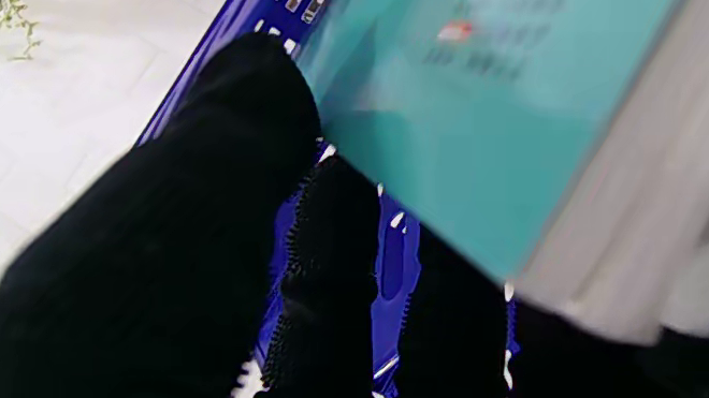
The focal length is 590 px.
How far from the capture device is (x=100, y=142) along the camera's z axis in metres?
0.605

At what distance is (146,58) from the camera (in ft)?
1.992

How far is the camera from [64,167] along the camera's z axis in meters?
0.611

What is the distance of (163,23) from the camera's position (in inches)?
23.97

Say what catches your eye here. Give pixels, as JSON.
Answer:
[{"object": "teal book", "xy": [525, 29]}]

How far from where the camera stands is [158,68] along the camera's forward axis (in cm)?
60.2

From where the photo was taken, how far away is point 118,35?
0.620 meters
